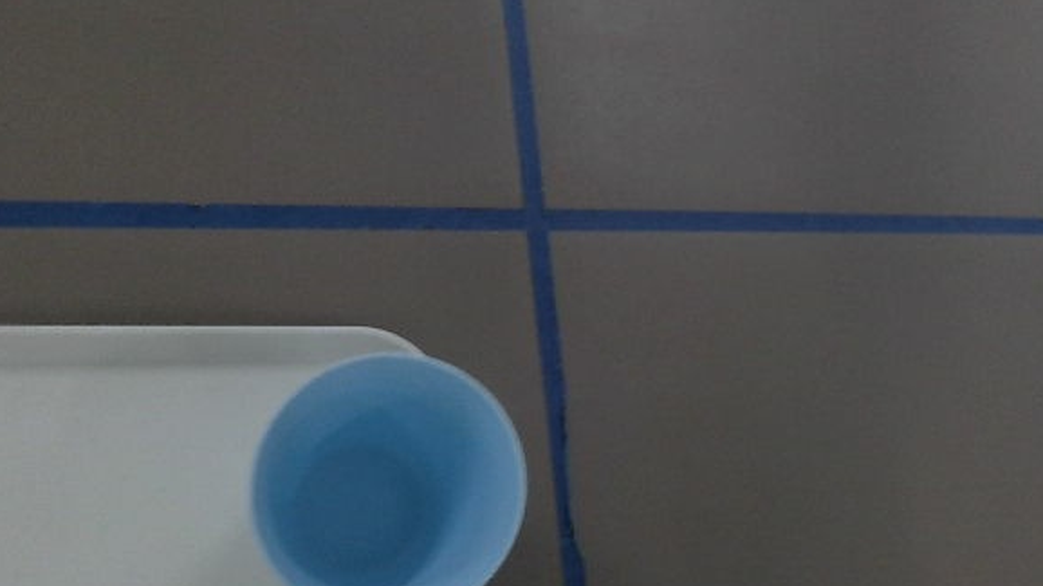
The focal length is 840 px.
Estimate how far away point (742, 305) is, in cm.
38.7
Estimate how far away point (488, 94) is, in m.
0.36
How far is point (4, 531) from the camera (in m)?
0.27
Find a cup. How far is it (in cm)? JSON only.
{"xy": [392, 466], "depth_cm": 30.7}
